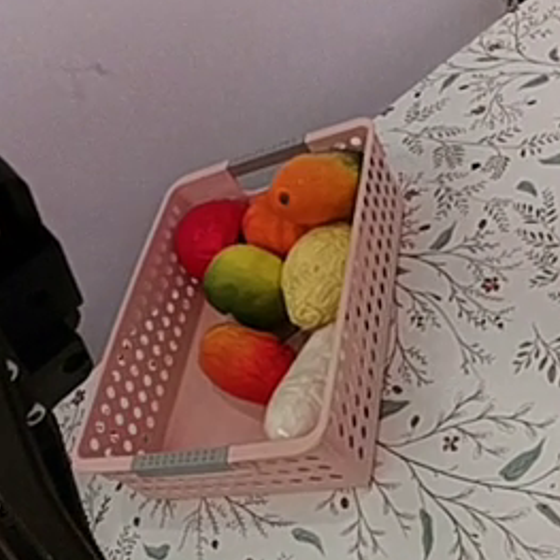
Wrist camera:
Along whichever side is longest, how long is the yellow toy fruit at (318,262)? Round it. approximately 8 cm
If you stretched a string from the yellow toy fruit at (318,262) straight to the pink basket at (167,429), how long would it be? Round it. approximately 19 cm
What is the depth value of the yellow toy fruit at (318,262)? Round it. approximately 51 cm
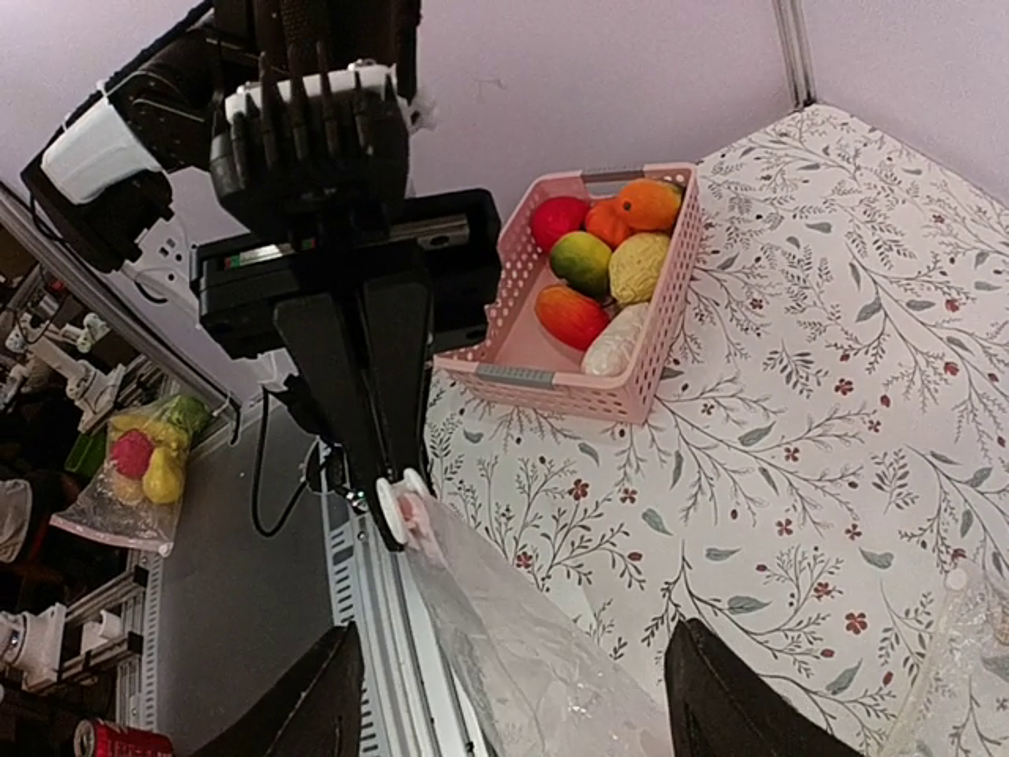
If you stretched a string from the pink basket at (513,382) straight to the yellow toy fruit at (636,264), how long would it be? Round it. approximately 17 cm
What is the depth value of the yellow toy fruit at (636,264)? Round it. approximately 50 cm
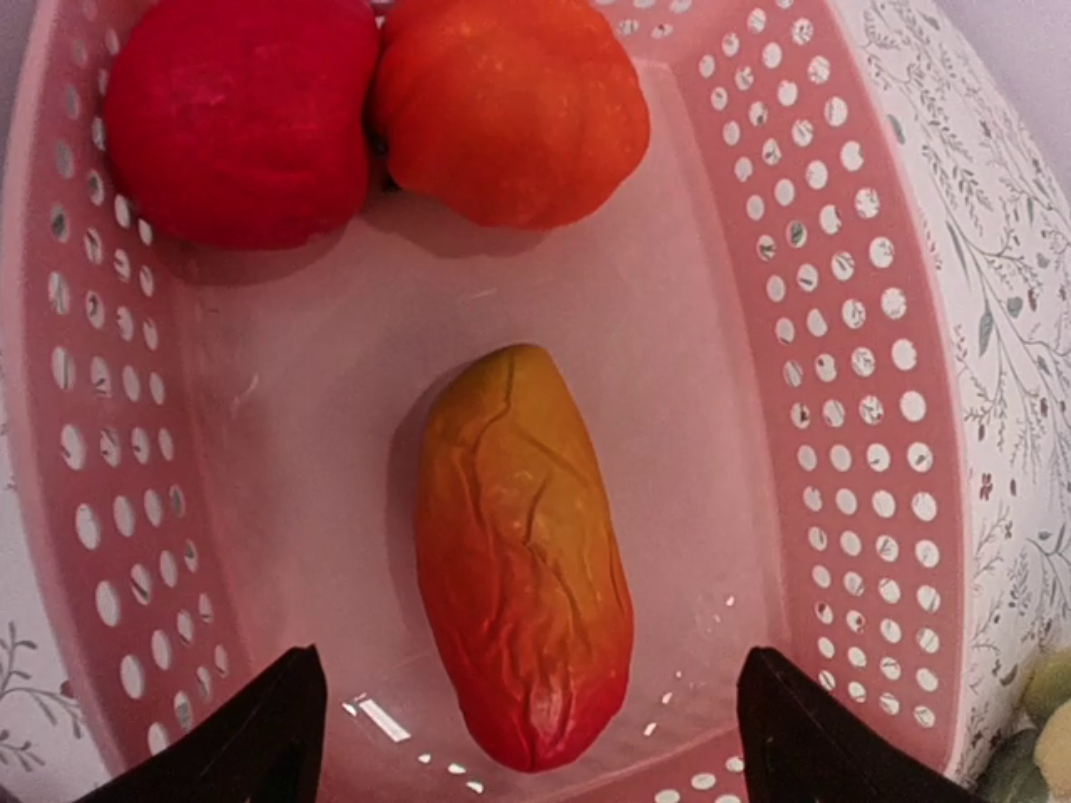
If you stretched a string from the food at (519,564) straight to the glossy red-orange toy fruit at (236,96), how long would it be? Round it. approximately 12 cm
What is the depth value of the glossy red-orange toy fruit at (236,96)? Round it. approximately 10 cm
